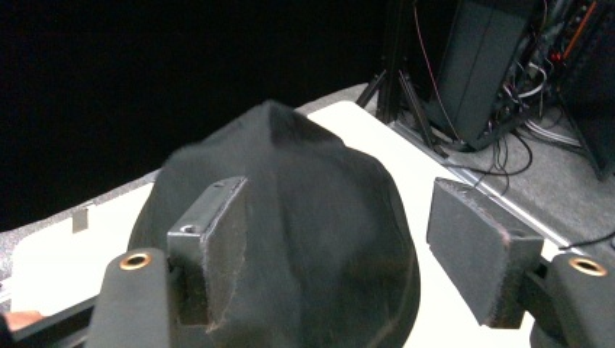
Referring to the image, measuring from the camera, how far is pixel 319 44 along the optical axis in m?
1.291

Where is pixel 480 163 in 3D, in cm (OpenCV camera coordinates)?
(78.5, -5.4, 141.0)

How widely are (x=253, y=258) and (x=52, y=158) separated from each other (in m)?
1.187

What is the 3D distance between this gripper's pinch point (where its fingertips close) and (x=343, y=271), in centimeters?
5.6

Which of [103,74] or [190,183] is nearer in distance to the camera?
[190,183]

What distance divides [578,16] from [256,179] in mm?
1806

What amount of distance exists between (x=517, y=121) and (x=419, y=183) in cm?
128.5

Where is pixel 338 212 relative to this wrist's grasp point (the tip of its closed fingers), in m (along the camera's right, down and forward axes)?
(0.008, 0.011, 0.052)

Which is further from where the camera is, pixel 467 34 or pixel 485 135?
pixel 485 135

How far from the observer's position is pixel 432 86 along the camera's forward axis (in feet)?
4.668

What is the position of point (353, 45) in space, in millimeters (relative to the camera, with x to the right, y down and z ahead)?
(207, -570, 1382)

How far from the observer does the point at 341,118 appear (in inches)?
23.66

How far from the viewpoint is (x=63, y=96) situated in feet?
3.041

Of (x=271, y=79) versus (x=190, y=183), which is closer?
(x=190, y=183)

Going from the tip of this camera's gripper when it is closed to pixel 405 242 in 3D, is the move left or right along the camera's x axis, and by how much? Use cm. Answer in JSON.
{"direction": "right", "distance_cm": 4.7}

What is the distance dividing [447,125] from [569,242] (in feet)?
2.133

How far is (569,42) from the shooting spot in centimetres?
140.4

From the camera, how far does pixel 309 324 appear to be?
14.3cm

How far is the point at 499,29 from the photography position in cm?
108.7

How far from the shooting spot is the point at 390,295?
176 mm

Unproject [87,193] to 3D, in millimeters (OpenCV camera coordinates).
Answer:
(-809, 69, 1158)

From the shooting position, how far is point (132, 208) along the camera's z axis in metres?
0.484

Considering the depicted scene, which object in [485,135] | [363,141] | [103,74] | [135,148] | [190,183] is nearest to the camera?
[190,183]

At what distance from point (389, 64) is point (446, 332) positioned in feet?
4.222

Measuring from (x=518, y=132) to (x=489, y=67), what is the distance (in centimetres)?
53.9

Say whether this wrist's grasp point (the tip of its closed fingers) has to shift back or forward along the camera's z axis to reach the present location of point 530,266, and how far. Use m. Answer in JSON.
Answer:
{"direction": "back", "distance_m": 0.045}

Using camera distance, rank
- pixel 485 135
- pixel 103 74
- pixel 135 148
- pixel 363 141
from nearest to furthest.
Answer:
pixel 363 141, pixel 103 74, pixel 135 148, pixel 485 135
